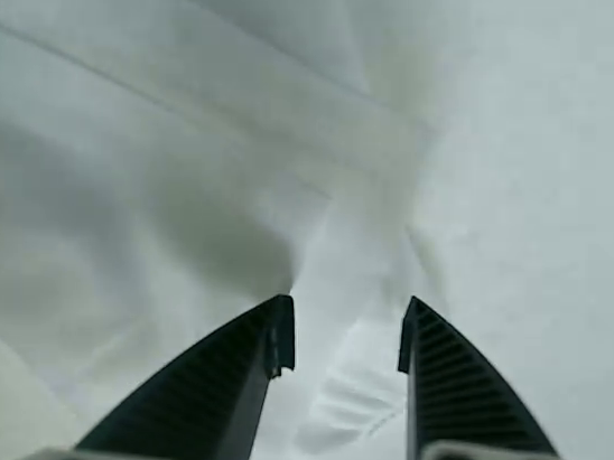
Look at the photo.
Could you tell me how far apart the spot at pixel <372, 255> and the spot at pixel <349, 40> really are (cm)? 6.0 cm
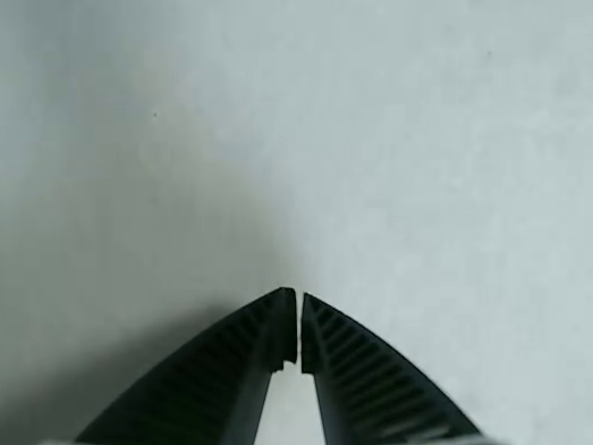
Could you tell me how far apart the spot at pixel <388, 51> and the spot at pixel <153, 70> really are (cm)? 6.8 cm
